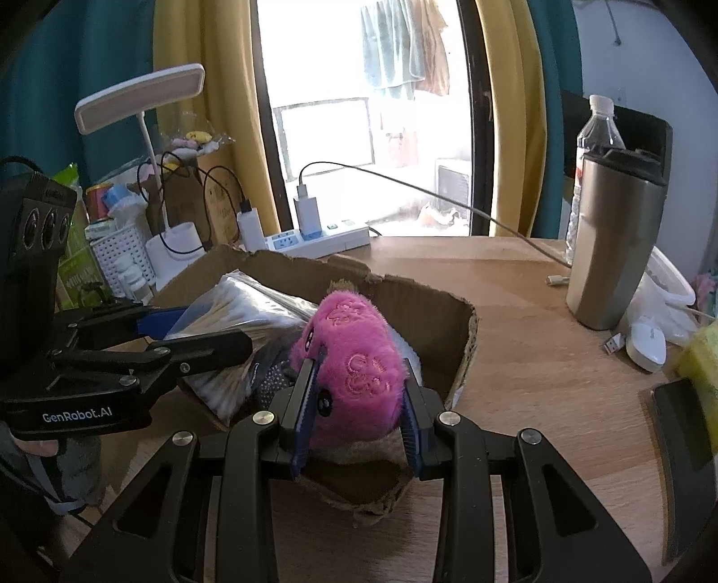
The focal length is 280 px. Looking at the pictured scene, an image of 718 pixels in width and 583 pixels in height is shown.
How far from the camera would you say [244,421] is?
7.5cm

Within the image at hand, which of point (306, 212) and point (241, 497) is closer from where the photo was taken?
point (241, 497)

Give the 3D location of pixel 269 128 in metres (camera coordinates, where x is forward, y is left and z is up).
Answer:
(0.605, 0.224, 0.433)

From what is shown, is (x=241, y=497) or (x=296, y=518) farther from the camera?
(x=296, y=518)

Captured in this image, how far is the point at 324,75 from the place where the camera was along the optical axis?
139.3 cm

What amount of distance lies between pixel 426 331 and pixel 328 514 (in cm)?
13.0

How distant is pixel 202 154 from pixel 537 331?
21.93 inches

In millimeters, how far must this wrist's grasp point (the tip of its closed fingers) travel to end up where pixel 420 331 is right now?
63

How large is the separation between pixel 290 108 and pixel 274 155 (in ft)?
4.637

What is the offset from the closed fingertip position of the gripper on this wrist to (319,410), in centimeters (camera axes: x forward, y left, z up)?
(-2.8, 1.5, -0.9)

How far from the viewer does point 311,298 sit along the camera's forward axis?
0.226 m

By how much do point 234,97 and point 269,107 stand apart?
0.213 meters

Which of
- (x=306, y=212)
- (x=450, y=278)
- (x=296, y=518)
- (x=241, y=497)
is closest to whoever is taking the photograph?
(x=241, y=497)

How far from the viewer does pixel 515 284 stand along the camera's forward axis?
0.272 m

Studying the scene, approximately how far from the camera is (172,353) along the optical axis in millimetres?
103

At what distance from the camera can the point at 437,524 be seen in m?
0.107

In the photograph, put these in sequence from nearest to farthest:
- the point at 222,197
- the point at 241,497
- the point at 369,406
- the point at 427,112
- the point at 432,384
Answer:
the point at 241,497, the point at 369,406, the point at 432,384, the point at 222,197, the point at 427,112

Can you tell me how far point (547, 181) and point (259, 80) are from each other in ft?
3.047

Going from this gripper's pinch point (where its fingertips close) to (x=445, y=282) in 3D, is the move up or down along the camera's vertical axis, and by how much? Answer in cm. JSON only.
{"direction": "up", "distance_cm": 4.9}

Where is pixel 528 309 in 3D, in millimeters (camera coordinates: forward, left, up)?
(237, -173, -16)

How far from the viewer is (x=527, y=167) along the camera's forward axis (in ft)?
2.284

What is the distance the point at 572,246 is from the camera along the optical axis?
10.59 inches

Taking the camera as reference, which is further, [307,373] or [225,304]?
[225,304]

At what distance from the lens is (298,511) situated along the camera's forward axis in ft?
0.402

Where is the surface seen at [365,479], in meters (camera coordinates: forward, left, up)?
(0.136, -0.006, -0.109)

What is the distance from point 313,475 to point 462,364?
110mm

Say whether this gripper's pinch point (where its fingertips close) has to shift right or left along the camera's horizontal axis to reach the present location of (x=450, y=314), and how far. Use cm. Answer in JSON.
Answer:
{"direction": "right", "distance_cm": 5.8}
